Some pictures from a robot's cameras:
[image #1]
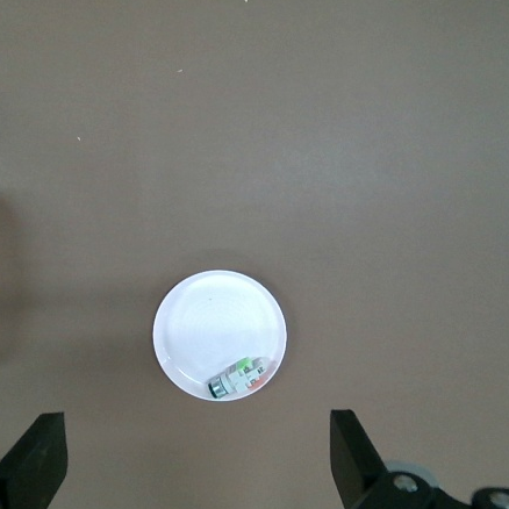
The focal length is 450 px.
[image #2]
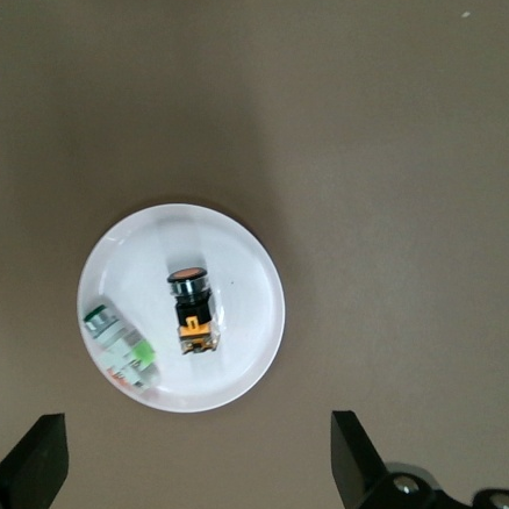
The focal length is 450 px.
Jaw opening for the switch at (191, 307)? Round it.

3 centimeters

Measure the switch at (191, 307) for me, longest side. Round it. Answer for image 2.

7 centimeters

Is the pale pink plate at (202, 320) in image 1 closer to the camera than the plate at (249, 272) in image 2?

nope

